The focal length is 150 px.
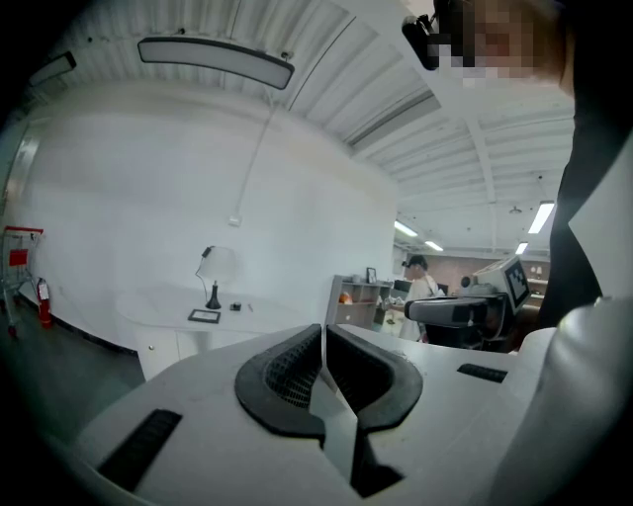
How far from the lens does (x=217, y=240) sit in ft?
3.303

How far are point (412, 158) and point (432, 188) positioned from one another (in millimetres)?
853

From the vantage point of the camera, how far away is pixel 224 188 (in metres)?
1.005

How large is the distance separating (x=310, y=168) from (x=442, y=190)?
7.432 feet

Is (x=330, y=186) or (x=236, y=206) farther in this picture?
(x=330, y=186)

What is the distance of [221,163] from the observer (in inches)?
38.20

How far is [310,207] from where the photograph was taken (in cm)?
137.1

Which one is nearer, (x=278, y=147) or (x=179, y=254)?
(x=179, y=254)

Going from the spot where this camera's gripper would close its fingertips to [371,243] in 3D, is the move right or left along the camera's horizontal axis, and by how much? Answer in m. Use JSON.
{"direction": "right", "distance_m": 0.656}

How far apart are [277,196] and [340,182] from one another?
0.734m

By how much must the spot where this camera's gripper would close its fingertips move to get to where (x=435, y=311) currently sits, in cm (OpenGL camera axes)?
(12.4, -1.3, -2.6)

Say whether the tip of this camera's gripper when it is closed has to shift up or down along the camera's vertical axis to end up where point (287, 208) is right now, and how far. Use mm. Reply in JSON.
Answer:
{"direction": "up", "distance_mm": 449}

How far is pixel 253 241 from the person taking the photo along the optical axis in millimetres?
1145

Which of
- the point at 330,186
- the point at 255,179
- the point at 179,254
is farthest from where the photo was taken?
the point at 330,186

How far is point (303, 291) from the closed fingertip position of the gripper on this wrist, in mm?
1305

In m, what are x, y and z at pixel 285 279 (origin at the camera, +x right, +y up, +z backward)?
(-0.289, -0.232, -1.285)

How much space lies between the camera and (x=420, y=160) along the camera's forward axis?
156.0 cm

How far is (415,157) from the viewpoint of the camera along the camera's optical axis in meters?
1.534

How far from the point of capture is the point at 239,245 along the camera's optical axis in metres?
1.093

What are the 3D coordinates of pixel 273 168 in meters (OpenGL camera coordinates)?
(-0.392, 0.744, -1.181)

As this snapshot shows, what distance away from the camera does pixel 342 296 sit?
1.488 meters

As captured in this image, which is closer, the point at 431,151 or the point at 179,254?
the point at 179,254

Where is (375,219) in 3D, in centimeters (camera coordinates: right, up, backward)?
(73.5, 42.6, -182.8)

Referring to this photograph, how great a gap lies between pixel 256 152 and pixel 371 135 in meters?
1.209

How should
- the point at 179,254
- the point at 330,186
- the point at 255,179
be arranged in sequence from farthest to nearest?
1. the point at 330,186
2. the point at 255,179
3. the point at 179,254

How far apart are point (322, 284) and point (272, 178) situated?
43.21 inches

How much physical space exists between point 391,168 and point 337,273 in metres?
1.691
